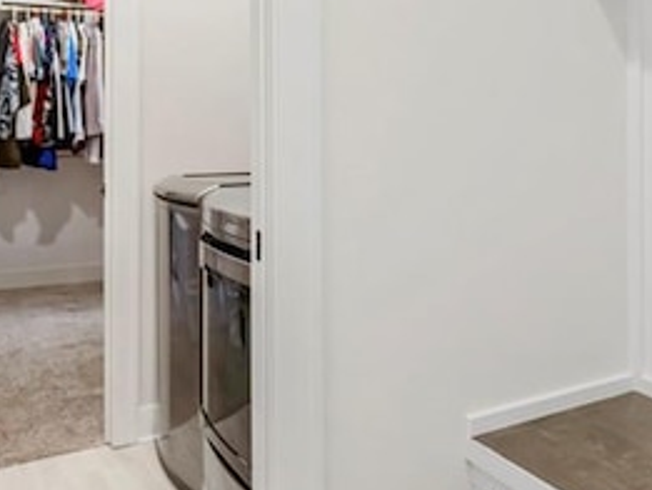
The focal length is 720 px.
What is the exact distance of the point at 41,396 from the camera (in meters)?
3.37

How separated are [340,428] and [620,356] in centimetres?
77

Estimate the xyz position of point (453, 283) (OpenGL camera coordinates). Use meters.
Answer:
(0.28, -0.08, -1.55)

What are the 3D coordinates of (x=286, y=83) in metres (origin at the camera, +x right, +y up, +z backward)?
(-0.07, 0.30, -1.34)

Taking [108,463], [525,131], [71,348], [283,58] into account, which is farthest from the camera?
[71,348]

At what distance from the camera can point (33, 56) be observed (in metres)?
4.65

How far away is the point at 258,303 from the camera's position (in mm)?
1455

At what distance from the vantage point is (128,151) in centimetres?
277

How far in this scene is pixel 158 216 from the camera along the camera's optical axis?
2.76 m

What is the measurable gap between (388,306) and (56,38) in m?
3.90

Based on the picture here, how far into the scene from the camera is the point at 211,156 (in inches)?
116

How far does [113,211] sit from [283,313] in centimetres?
157

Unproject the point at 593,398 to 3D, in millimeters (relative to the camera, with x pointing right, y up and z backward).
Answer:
(651, -366, -1749)

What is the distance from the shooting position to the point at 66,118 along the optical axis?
4704 millimetres

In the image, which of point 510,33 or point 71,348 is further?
point 71,348

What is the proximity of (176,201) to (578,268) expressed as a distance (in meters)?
1.30

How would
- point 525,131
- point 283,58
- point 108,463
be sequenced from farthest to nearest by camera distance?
point 108,463 > point 525,131 > point 283,58

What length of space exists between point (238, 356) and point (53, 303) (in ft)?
11.8

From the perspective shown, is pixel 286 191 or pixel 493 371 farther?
pixel 493 371

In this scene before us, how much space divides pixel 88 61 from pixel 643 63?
3815 mm

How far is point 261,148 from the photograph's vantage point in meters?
1.38

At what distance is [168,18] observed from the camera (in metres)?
2.78

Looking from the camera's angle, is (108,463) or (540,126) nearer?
(540,126)
